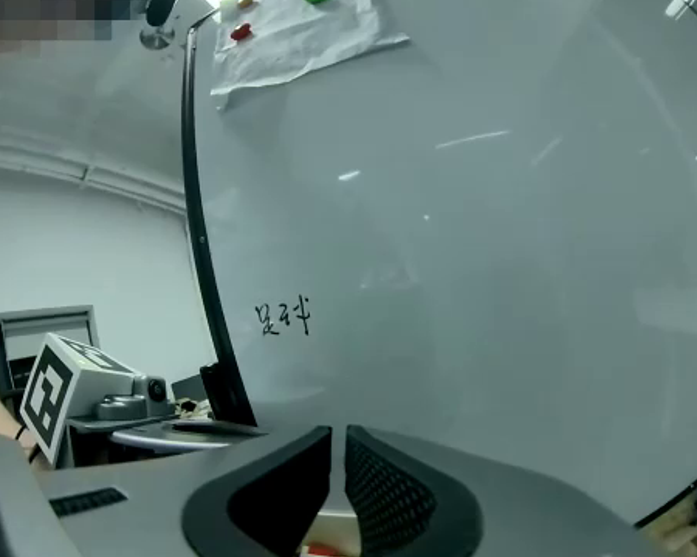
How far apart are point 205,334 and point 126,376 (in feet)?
8.365

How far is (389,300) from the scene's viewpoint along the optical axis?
0.157m

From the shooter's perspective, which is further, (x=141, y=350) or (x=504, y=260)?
(x=141, y=350)

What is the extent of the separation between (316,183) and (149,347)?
2330 mm

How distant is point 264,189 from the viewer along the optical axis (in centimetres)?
18.7

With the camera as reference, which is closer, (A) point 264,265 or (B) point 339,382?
(B) point 339,382

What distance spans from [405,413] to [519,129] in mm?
228

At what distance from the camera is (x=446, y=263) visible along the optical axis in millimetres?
150

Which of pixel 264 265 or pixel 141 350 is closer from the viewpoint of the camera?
pixel 264 265

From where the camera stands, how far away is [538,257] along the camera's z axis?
135 mm

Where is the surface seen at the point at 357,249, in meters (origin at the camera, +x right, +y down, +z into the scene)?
(0.006, -0.020, 0.165)

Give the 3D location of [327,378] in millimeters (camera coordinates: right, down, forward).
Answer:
(-15, 74, 164)

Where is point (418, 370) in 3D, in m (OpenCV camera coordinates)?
(0.049, 0.062, 0.149)

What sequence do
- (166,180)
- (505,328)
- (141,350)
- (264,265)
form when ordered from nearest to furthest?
(505,328) → (264,265) → (141,350) → (166,180)

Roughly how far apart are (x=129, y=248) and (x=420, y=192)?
8.557 ft

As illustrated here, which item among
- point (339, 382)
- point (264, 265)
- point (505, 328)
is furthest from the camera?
point (264, 265)

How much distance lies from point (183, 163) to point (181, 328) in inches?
93.57

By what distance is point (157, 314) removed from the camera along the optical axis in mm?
1791

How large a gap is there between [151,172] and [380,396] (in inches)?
105.22

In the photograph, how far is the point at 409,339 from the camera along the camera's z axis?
0.152m

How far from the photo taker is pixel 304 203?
177 millimetres

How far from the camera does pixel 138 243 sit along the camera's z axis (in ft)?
5.934

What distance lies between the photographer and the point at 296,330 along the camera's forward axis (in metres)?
0.172
